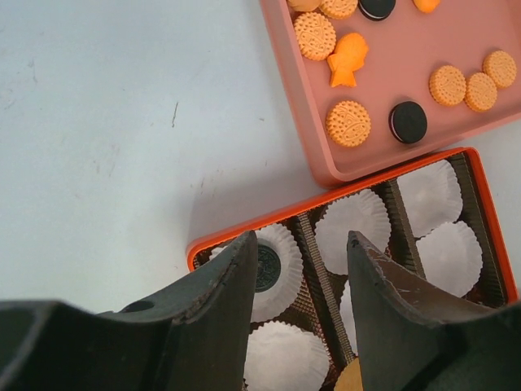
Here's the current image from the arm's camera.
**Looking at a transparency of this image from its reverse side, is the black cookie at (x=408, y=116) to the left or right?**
left

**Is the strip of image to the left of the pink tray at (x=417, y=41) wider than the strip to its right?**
yes

